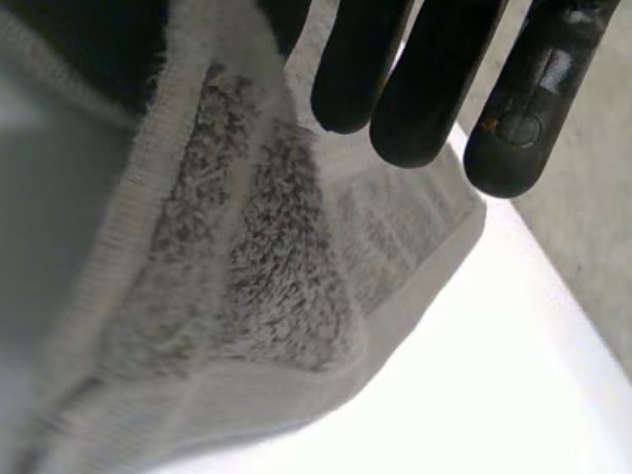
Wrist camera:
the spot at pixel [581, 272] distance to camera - 57.3cm
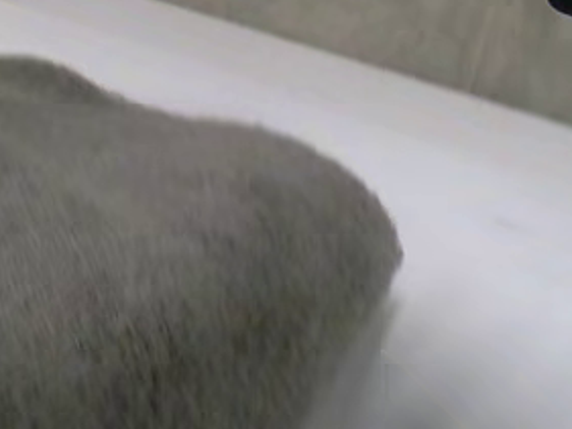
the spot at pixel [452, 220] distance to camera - 43.7cm
